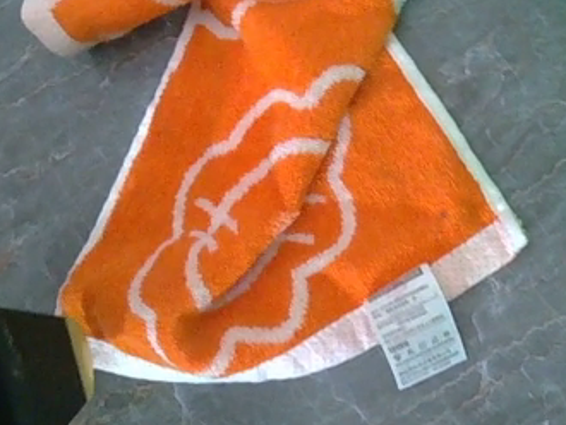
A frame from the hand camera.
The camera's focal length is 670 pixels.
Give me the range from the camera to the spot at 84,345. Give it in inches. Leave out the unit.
10.9
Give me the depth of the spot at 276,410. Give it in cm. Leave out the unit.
28.2
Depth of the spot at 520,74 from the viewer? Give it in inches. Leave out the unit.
10.8
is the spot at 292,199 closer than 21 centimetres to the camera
No
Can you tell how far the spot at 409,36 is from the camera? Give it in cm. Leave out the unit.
29.6
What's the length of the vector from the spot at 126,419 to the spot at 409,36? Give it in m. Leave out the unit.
0.214
